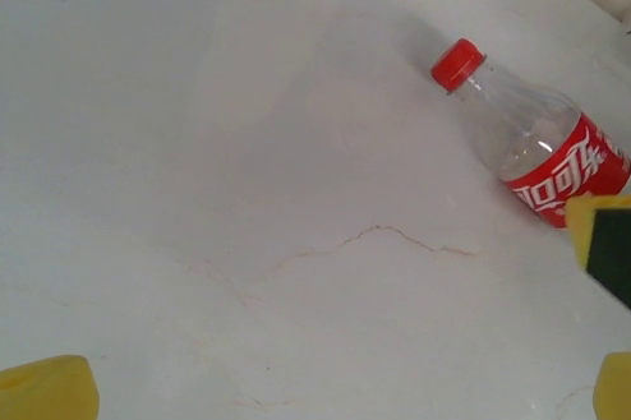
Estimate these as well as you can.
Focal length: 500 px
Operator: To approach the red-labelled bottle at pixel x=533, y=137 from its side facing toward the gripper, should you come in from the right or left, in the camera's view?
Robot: left
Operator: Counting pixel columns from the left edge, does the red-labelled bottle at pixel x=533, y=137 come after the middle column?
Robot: yes
